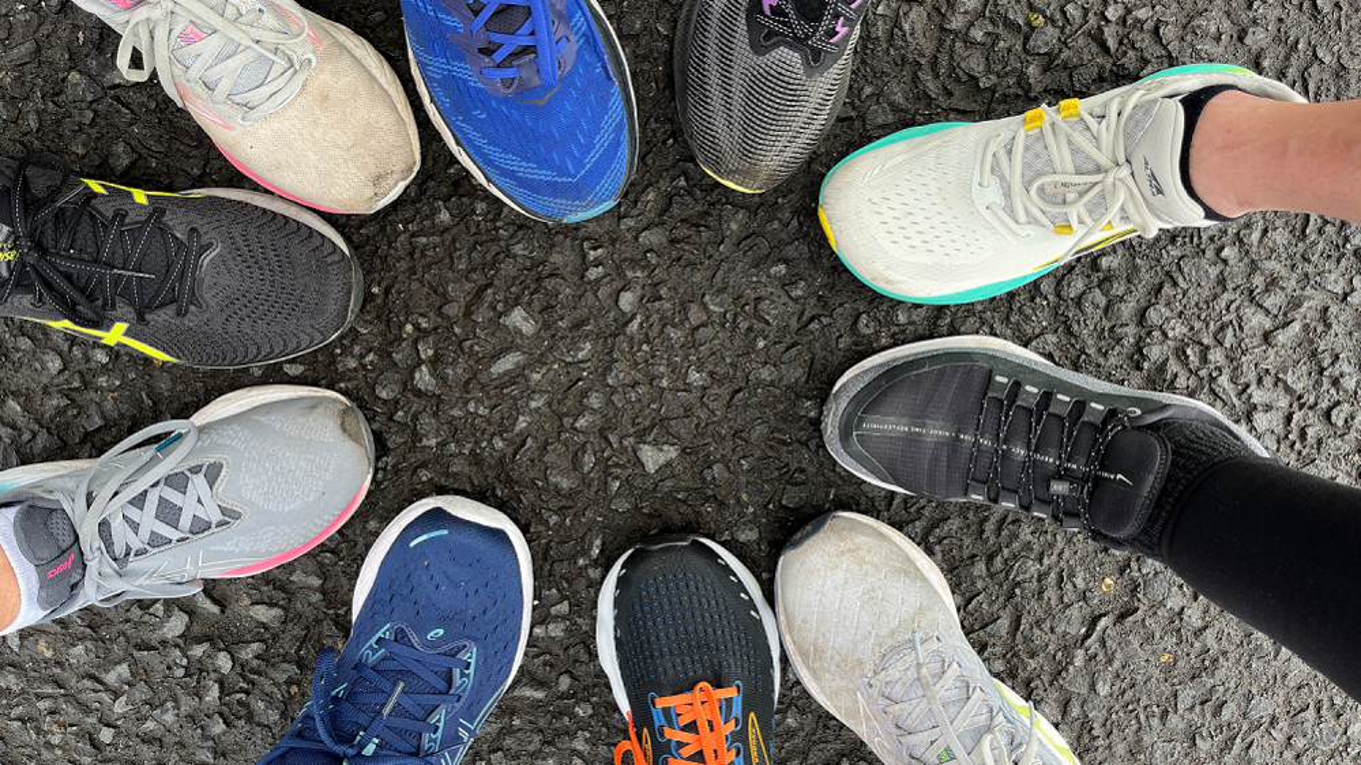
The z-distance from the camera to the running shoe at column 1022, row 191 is 44.8 centimeters.
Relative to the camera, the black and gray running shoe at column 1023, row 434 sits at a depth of 48.6 centimeters.
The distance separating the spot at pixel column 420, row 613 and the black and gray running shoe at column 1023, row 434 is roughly 37.6 centimeters.
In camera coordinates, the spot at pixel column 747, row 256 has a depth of 52.2 centimeters.
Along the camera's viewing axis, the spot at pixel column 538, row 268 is 52.0 centimeters out.
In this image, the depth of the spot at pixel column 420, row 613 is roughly 52.2 centimeters.
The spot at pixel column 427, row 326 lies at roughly 52.1 centimeters from the camera.
